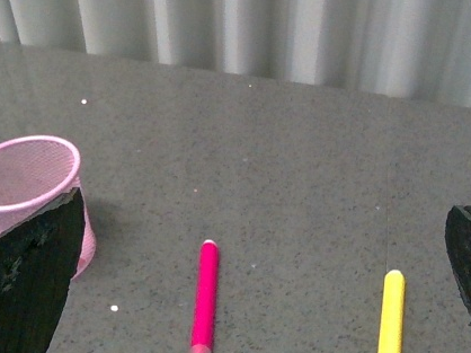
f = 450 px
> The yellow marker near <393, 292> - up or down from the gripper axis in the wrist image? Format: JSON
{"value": "down"}
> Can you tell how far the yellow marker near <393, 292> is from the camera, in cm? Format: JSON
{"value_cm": 35.1}
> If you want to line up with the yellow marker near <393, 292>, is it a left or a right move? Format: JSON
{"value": "right"}
